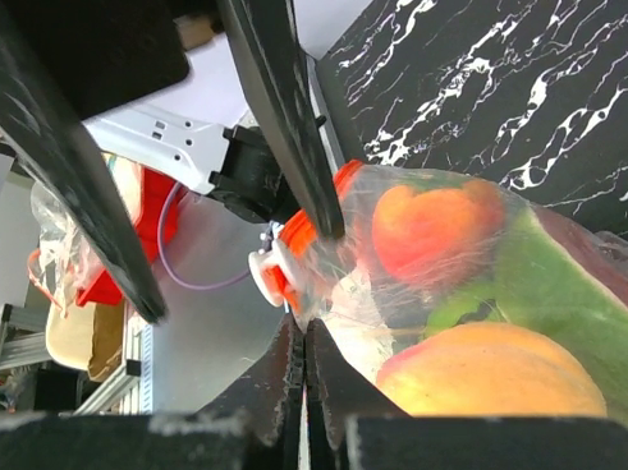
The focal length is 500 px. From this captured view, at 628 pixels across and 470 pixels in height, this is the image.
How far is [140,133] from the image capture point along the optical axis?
46.2cm

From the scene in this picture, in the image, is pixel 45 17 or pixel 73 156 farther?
pixel 45 17

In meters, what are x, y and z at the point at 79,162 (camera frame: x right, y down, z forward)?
(-0.052, -0.016, 0.111)

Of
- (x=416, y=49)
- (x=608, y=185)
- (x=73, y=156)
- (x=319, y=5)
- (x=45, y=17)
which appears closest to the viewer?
(x=73, y=156)

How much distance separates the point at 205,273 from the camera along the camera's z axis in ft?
2.548

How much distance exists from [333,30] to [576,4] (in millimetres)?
376

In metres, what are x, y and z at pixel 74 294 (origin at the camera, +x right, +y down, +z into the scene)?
(-0.479, 0.119, 0.990)

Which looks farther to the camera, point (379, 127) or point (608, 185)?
point (379, 127)

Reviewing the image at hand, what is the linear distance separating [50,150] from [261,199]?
399 mm

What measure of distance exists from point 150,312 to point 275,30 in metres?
0.073

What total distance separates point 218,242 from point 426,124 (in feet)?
1.275

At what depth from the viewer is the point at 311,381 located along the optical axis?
9.3 centimetres

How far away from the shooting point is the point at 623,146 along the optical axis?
0.360 m

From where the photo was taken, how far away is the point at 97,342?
4.356 feet

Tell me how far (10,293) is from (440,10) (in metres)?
2.228

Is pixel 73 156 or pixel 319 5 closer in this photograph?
pixel 73 156

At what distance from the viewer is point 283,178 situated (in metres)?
0.529

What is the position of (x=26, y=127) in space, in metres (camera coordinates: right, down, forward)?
(-0.062, -0.023, 0.107)

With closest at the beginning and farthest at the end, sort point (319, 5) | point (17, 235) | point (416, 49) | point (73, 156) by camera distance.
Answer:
1. point (73, 156)
2. point (416, 49)
3. point (319, 5)
4. point (17, 235)

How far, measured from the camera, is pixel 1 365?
211.8 centimetres

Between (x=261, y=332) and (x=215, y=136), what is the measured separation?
0.252 meters

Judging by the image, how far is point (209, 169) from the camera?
0.485 meters

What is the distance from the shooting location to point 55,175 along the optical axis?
11.0cm
